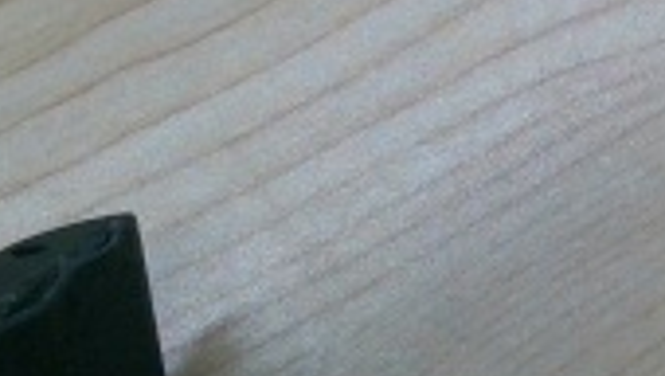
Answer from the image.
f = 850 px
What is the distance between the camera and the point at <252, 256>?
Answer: 10.6 cm.
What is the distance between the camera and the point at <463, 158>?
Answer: 10.7 cm.
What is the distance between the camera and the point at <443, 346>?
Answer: 9.7 cm.
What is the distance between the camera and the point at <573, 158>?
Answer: 10.5 cm.
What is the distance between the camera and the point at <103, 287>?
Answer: 8.0 cm.
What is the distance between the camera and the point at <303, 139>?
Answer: 11.3 cm.
